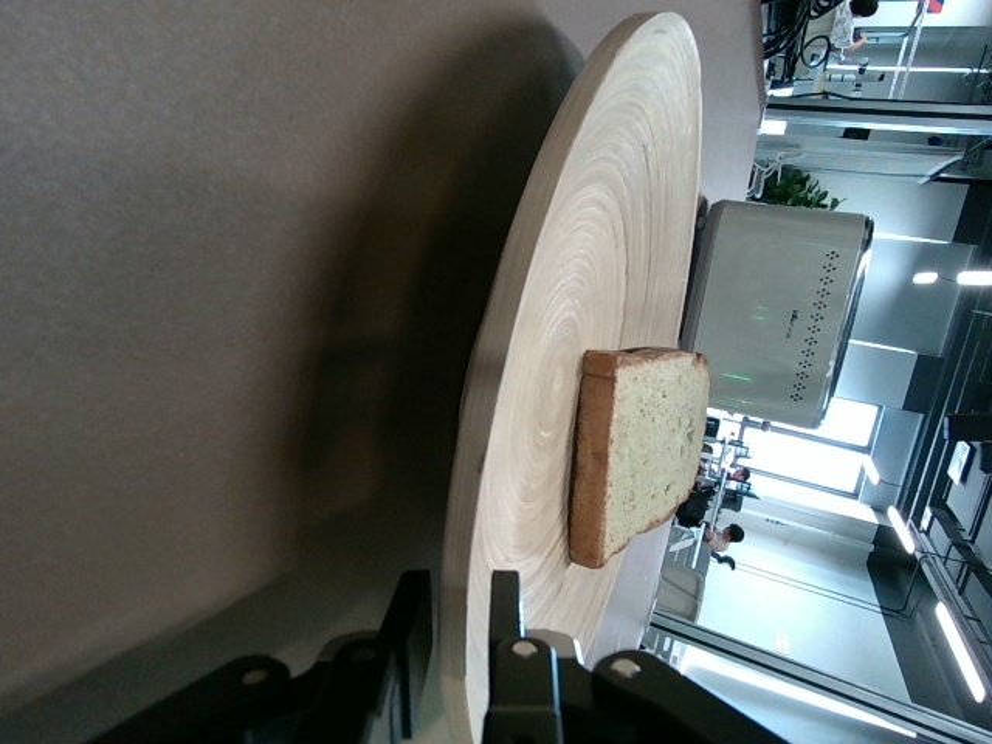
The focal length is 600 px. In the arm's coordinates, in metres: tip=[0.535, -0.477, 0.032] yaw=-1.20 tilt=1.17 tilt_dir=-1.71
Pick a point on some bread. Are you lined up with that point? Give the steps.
Bread: at (642, 399)
Where the gripper would land if lowered straight down: (380, 572)
Error right in the picture ≈ 0.163 m
Error up in the picture ≈ -0.028 m (measured parallel to the ground, though from here the point appears above the landing spot)
Picture right, in the arm's axes = (cos(yaw), sin(yaw)) = (cos(-1.20), sin(-1.20)) = (0.362, -0.932)
Picture up, in the arm's axes = (-sin(yaw), cos(yaw)) = (0.932, 0.362)
Move = error right × picture right + error up × picture up = 0.163 × (0.362, -0.932) + (-0.028) × (0.932, 0.362) = (0.033, -0.162) m
New position = tip + move = (0.535, -0.477) + (0.033, -0.162) = (0.568, -0.639) m
Distance to move = √(0.033² + (-0.162)²) = 0.165 m
Lined up (within 0.02 m)? 0.165 ≥ 0.02, so no
